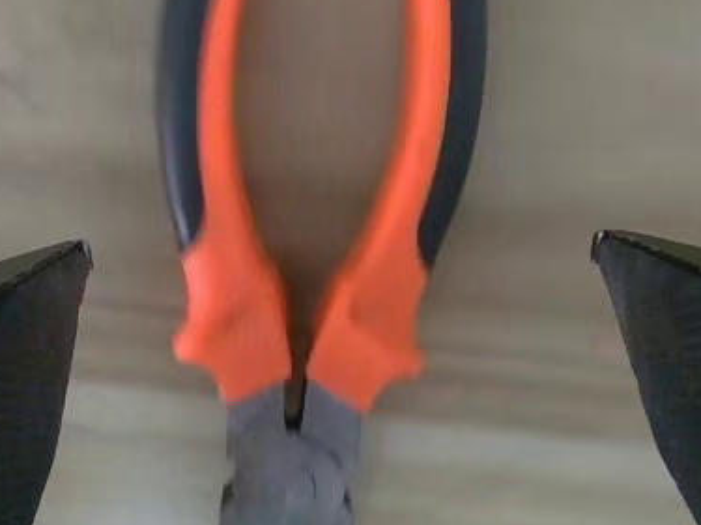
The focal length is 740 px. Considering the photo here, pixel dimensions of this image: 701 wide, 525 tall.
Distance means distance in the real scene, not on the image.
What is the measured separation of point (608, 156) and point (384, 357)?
0.057m

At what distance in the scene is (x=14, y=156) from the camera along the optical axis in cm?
13.4

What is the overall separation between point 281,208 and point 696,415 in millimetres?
77

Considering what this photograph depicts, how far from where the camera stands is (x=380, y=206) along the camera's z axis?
128 millimetres

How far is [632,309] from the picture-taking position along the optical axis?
0.101 m

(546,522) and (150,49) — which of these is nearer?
(150,49)

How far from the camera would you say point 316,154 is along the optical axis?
13.5 cm

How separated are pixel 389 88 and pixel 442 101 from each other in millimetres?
16

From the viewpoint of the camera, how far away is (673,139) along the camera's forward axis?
14.3 centimetres

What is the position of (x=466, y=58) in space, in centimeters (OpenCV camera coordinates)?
(1.9, -3.4, 12.1)

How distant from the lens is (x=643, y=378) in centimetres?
9.8

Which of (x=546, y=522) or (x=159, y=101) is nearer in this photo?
(x=159, y=101)

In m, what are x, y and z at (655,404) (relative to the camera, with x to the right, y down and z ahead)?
(0.037, 0.017, 0.096)

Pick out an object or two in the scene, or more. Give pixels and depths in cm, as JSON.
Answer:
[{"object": "pliers", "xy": [387, 253], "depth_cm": 12.7}]

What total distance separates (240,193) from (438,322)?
0.050 m

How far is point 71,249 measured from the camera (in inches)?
3.80

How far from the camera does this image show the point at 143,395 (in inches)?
5.89

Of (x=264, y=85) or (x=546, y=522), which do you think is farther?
(x=546, y=522)
